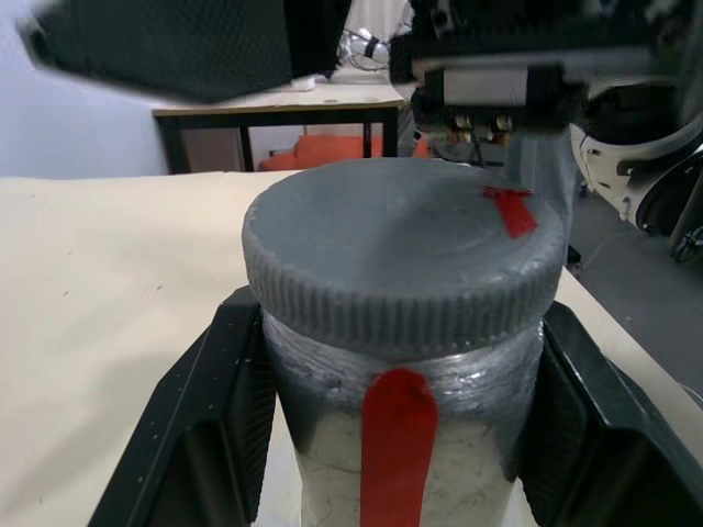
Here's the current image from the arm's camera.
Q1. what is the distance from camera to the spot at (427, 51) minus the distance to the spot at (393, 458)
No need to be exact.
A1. The spot at (427, 51) sits 31 millimetres further back.

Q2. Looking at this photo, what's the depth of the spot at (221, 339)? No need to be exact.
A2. Estimated at 70 millimetres.

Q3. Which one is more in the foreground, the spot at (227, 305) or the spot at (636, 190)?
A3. The spot at (227, 305) is nearer the lens.

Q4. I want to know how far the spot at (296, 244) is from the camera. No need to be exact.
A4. 61 millimetres, roughly.

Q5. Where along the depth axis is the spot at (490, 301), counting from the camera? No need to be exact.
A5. The camera is 54 millimetres from the spot at (490, 301).

